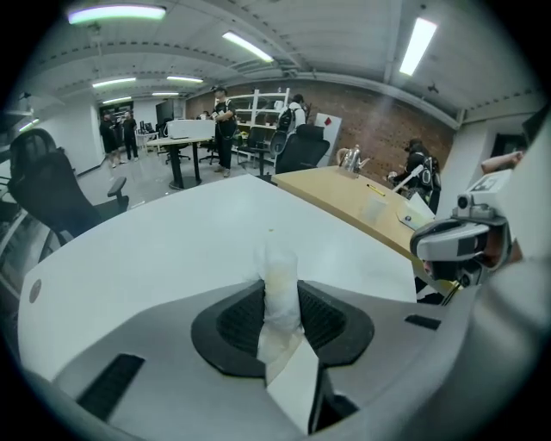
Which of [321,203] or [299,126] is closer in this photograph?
[321,203]

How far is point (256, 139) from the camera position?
9.784 ft

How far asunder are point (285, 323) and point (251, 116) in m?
4.266

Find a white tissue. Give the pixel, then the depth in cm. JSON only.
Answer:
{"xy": [280, 285], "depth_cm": 10.1}

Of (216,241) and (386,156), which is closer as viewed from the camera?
(216,241)

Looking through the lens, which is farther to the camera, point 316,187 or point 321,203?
point 316,187

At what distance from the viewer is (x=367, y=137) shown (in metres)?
2.437

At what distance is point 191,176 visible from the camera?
7.106ft

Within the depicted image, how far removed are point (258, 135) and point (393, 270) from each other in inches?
146.35

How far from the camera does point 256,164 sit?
10.951 feet

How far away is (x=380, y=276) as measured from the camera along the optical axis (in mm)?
208

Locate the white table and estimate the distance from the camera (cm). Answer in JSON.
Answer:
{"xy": [173, 242], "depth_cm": 18.5}

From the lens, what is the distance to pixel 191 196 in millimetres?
298

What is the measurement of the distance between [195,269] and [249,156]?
4103 millimetres

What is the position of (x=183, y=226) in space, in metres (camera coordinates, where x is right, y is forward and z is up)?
(-0.182, 0.217, -0.014)

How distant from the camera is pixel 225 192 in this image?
0.344 m

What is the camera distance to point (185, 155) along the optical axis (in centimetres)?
312.9

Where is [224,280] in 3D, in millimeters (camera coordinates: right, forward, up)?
(-75, 162, -83)

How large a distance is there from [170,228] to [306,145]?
4.880ft
